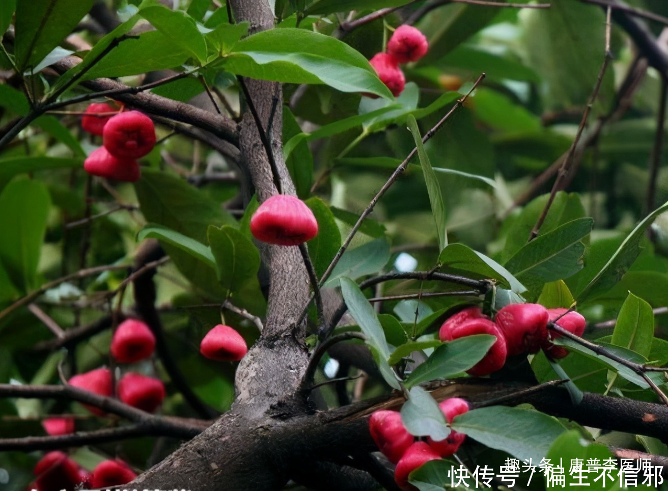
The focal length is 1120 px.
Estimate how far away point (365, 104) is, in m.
1.070
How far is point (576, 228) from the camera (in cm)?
81.6
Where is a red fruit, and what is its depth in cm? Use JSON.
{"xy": [284, 221], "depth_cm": 77.5}
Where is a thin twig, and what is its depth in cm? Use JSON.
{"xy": [579, 133], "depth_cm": 94.2}
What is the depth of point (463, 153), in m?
1.253
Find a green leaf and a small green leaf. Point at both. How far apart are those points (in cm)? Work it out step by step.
Green leaf: pixel (304, 61), depth ≈ 77.7 cm
Small green leaf: pixel (430, 185), depth ≈ 80.1 cm
Offset in the image plane ≈ 12.3 cm
Depth offset = 80.1 − 77.7 = 2.4 cm
Total distance = √(offset in the image plane² + depth offset²) = √(12.3² + 2.4²) = 12.5 cm
